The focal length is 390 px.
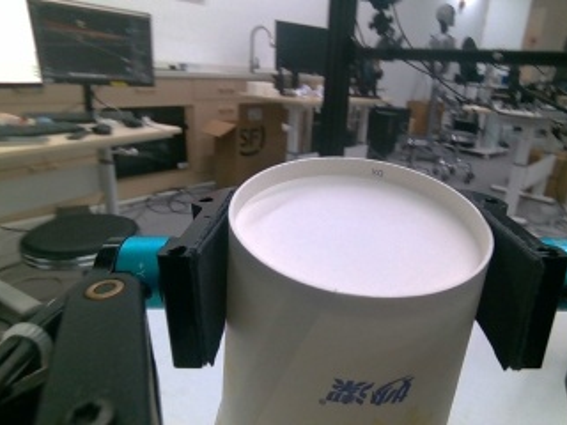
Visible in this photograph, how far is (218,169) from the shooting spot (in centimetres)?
288.3

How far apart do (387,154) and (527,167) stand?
6.576 feet

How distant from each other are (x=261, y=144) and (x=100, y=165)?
117.2 cm

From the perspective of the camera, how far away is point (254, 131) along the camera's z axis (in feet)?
8.956

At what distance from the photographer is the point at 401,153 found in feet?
14.069

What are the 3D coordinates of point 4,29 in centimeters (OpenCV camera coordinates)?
(-97.6, -64.4, 141.2)

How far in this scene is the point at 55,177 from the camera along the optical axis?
70.69 inches

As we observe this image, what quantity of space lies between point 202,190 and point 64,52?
146.9 cm

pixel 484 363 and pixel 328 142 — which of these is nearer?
pixel 484 363

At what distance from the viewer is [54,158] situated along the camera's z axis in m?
1.967

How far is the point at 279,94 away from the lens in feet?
8.524

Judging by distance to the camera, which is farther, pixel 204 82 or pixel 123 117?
pixel 204 82

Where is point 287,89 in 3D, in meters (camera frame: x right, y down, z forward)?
(0.038, -0.913, 2.850)

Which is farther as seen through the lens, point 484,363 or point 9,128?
point 9,128

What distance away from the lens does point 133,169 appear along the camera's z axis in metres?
2.736

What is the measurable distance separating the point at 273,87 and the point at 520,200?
2.135 metres

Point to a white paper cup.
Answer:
(360,293)

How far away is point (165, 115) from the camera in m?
2.780
